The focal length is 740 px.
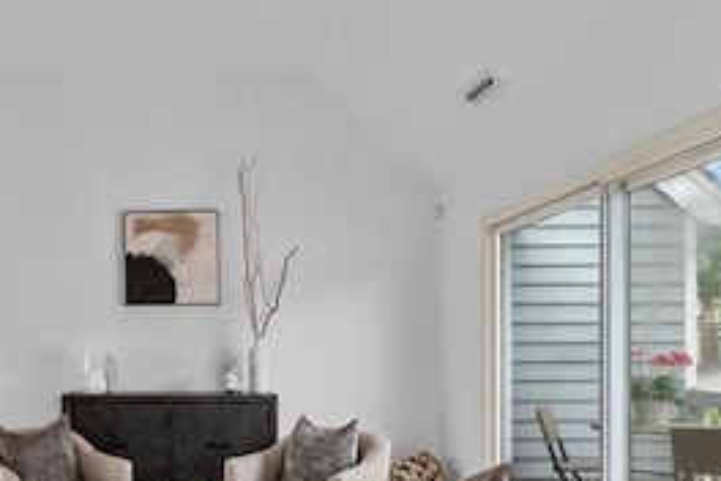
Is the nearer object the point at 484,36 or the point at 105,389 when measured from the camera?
the point at 484,36

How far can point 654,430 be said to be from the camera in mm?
3778

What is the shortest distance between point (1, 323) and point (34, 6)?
7.77 feet

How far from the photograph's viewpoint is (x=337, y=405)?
580cm

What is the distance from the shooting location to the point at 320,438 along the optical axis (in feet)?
13.5

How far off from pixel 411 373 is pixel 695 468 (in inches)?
104

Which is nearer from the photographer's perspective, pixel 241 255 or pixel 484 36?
pixel 484 36

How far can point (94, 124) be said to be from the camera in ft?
18.5

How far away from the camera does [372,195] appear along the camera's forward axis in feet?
20.1

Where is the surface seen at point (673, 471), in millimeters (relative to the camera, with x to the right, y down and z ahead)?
(1337, 1061, 3650)

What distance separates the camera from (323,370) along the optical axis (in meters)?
5.80

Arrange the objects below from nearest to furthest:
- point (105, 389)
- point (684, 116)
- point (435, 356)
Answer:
point (684, 116)
point (105, 389)
point (435, 356)

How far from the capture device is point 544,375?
199 inches

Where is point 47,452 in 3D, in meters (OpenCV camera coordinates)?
(-1.76, 1.19, 3.79)

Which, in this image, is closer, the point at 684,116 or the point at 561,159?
the point at 684,116

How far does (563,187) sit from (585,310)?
718 mm

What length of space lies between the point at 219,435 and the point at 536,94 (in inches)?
116

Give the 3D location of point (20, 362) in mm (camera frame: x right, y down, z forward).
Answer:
(-2629, 926, 5224)

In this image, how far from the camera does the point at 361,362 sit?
5.89 m

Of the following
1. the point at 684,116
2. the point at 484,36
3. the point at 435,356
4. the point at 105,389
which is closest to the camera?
the point at 684,116

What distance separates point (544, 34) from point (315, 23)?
155 centimetres

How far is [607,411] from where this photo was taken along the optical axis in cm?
396

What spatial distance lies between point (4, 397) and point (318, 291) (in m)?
2.61
